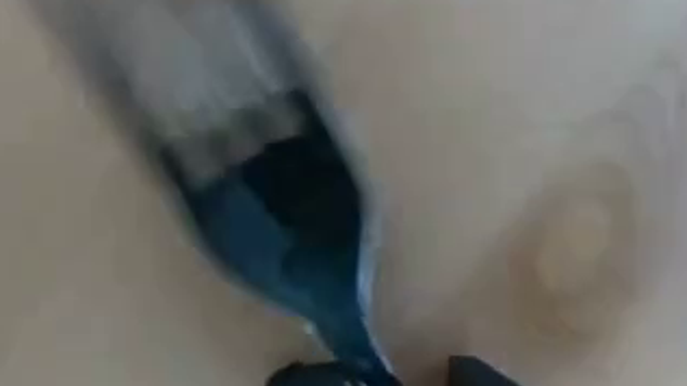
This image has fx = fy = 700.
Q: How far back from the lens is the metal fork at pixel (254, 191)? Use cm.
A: 8.8
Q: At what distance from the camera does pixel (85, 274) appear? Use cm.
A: 8.5
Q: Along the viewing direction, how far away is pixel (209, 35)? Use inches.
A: 3.3
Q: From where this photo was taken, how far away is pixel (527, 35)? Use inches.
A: 3.5
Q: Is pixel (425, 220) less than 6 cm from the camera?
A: no
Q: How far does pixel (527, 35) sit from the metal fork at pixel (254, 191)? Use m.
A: 0.038
